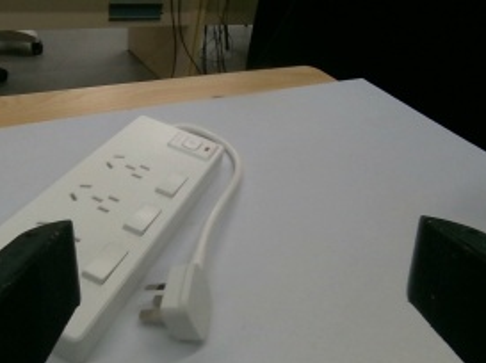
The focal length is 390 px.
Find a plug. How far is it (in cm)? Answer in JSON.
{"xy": [180, 312], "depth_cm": 20.3}
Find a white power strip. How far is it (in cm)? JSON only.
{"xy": [125, 194], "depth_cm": 27.3}
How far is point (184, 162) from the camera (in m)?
0.314
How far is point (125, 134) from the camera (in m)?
0.329
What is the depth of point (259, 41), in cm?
143.5
